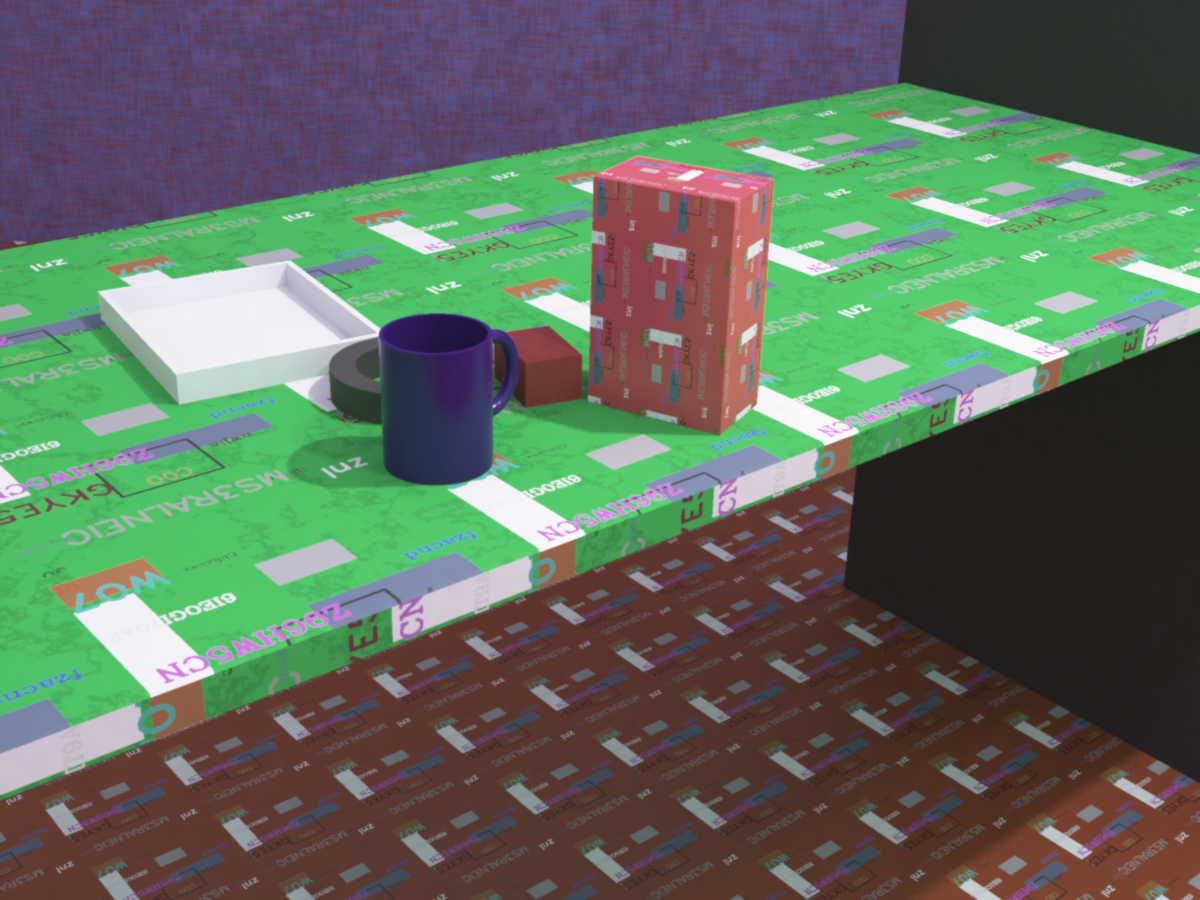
Need the farther of the mug located at <441, 396> and the tray located at <233, 329> from the camera. Use a full sentence.
=> For the mug located at <441, 396> versus the tray located at <233, 329>, the deeper object is the tray.
Need the farther of the box located at <678, 291> and the spot at pixel <1134, 58> from the camera. Use a full sentence.
=> For the box located at <678, 291> versus the spot at pixel <1134, 58>, the deeper object is the spot at pixel <1134, 58>.
Need the farther of the spot at pixel <370, 368> and the spot at pixel <640, 151> from the camera. Use a full sentence.
=> For the spot at pixel <370, 368> versus the spot at pixel <640, 151>, the deeper object is the spot at pixel <640, 151>.
Need the farther of the block located at <543, 367> and the spot at pixel <132, 149> from the camera. Use a full sentence.
=> For the block located at <543, 367> versus the spot at pixel <132, 149>, the deeper object is the spot at pixel <132, 149>.
Need the farther of the spot at pixel <141, 300> and the spot at pixel <390, 387> from the camera. Use a full sentence.
=> For the spot at pixel <141, 300> versus the spot at pixel <390, 387>, the deeper object is the spot at pixel <141, 300>.
Please tell me the depth of the spot at pixel <285, 292> as seen from the camera. Use a full sentence.
=> The distance between the lens and the spot at pixel <285, 292> is 1.31 m.
Quick check: how far is the block located at <543, 367> from the mug located at <441, 396>? Use a full sentence.
=> Taking depth into account, the block located at <543, 367> and the mug located at <441, 396> are 0.15 m apart.
Measure how far the box located at <678, 291> and the tray located at <233, 329> are from each other. Use a full sentence.
=> The estimated distance from the tray located at <233, 329> to the box located at <678, 291> is 0.39 m.
